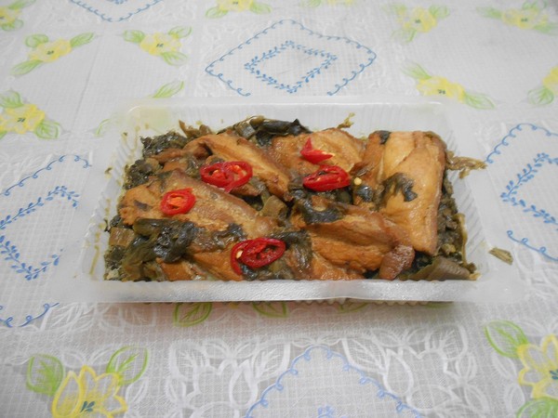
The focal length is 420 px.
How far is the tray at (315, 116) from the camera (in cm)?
24.0
